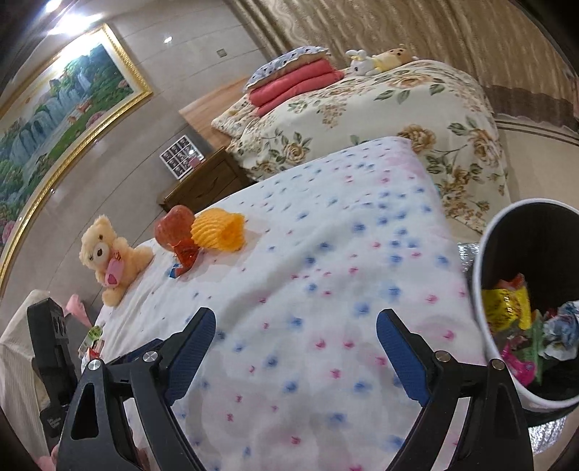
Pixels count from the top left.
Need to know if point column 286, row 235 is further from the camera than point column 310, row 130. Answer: no
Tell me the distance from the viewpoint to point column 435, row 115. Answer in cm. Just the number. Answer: 51.5
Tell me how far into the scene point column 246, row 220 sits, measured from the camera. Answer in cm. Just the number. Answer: 33.8
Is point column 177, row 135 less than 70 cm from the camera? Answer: no
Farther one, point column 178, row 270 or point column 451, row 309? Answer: point column 178, row 270
